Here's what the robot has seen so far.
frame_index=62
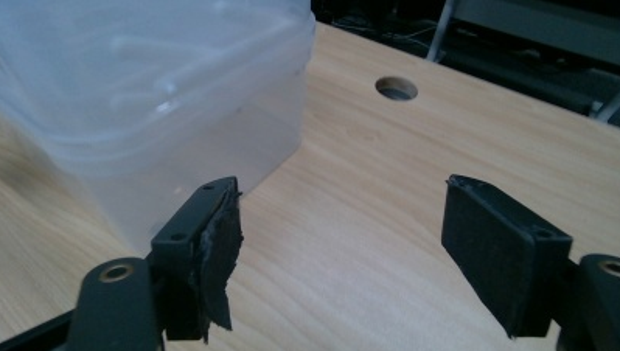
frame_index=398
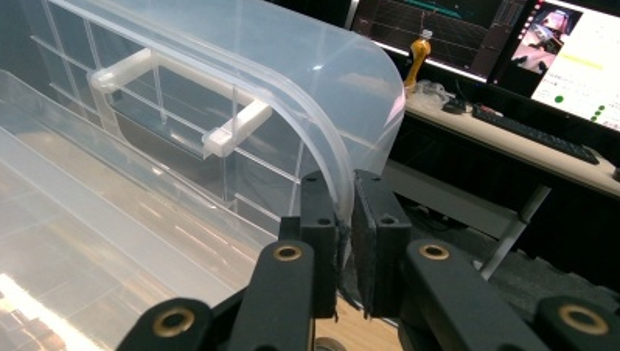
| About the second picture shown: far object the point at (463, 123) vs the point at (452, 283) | The point at (463, 123). |
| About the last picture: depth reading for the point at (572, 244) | 176 centimeters. |
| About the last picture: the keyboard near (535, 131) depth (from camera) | 126 centimeters. |
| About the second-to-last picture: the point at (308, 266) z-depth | 24 centimeters. |
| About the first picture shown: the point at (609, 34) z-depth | 120 centimeters. |
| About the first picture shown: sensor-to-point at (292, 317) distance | 21 centimeters. |
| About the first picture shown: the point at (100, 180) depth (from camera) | 18 centimeters. |
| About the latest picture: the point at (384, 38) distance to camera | 137 centimeters. |
